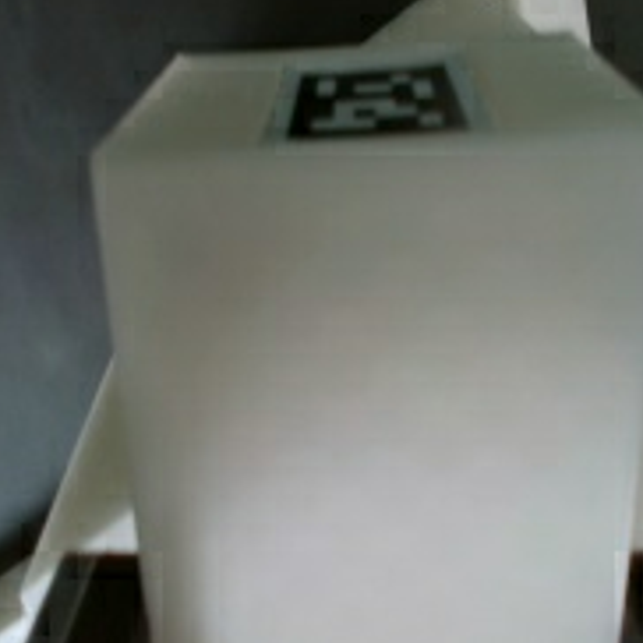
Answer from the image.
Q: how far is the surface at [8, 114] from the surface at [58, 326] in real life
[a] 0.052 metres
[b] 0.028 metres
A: a
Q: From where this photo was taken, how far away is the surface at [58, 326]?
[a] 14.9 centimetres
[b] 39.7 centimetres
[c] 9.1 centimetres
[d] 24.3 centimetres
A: d
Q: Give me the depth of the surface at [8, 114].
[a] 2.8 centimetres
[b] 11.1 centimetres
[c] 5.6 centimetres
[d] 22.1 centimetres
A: d
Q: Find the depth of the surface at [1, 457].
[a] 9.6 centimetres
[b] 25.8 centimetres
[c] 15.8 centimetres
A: b
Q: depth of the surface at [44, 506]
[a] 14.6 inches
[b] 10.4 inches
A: b
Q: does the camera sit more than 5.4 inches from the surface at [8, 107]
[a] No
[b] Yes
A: b
